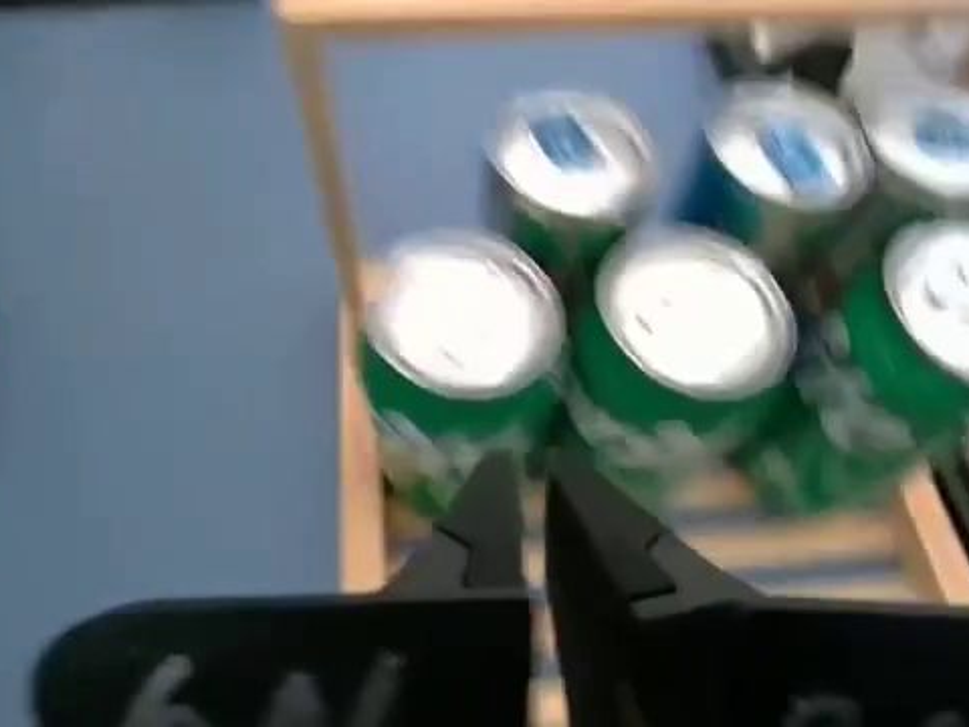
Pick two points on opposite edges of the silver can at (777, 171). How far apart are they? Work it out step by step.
True size ≈ 4.9 cm
Edge pixels: (705, 131), (848, 211)
Size in pixels = √((848 − 705)² + (211 − 131)²) = 164 px
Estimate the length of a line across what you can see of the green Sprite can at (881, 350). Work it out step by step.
True size ≈ 5.2 cm
Edge pixels: (848, 295), (943, 450)
Size in pixels = √((943 − 848)² + (450 − 295)²) = 182 px
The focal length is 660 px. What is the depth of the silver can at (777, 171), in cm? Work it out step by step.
Distance = focal length × true size ÷ size in pixels = 660 × 4.9 ÷ 164 = 19.7 cm
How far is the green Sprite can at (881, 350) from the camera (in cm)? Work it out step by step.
Distance = focal length × true size ÷ size in pixels = 660 × 5.2 ÷ 182 = 18.9 cm
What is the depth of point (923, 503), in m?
0.27
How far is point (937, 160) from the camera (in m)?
0.20
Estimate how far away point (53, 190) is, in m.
0.36
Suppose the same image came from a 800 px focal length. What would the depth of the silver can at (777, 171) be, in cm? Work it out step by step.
Distance = focal length × true size ÷ size in pixels = 800 × 4.9 ÷ 164 = 23.9 cm
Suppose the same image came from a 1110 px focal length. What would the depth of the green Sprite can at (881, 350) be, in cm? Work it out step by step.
Distance = focal length × true size ÷ size in pixels = 1110 × 5.2 ÷ 182 = 31.7 cm
